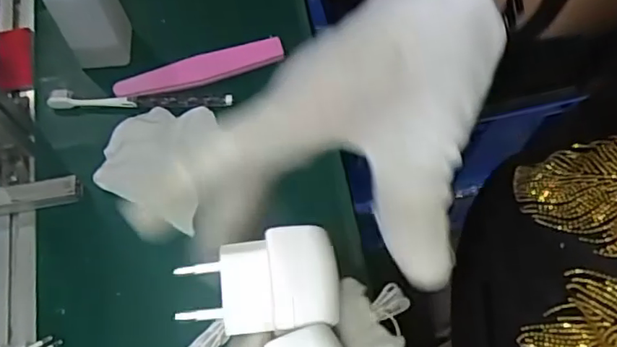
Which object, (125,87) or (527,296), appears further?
(125,87)

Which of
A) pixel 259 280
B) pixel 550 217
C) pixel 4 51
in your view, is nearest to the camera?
pixel 259 280

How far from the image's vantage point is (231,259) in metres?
0.221

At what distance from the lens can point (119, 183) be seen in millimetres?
545

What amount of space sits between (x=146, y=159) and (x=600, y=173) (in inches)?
15.84

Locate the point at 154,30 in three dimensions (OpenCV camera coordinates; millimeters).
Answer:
(-169, -157, 626)

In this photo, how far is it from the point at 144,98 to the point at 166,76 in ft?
0.105

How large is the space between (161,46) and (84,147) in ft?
0.467

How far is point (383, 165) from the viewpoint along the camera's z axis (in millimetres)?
204

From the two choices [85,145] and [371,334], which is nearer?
[371,334]

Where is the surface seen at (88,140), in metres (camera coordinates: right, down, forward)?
(-0.222, -0.033, 0.576)

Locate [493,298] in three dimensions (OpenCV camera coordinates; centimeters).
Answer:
(13.4, 9.0, 41.1)

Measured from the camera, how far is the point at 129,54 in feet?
1.946

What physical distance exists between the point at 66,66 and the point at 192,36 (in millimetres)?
139

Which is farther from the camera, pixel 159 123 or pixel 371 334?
pixel 159 123

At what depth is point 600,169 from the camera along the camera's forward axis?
27.8 cm

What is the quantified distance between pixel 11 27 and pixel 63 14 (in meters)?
0.156

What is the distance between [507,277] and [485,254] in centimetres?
2.2

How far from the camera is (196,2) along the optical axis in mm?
630

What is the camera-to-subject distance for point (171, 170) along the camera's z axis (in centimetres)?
55.3

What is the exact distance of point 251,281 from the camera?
0.724 feet

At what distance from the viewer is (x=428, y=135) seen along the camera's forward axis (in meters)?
0.208

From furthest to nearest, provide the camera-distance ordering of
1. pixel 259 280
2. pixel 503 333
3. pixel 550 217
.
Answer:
pixel 503 333
pixel 550 217
pixel 259 280
